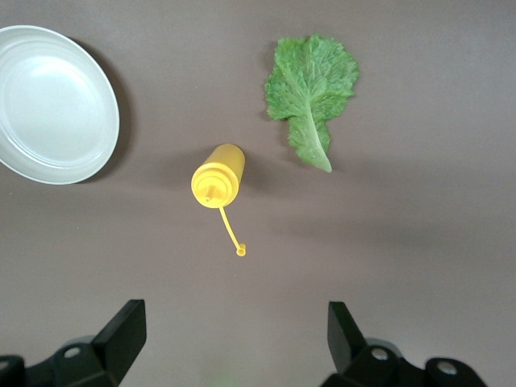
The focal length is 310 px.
Give the green lettuce leaf's location relative to the fingertip point as (x, y, z) in cm; axes follow the camera with x right, y down, z forward.
Answer:
[7.3, -19.9, 23.0]
in camera coordinates (x right, y down, z forward), what is the position of the yellow squeeze bottle? use cm.
Answer:
[-4.3, -1.3, 30.0]
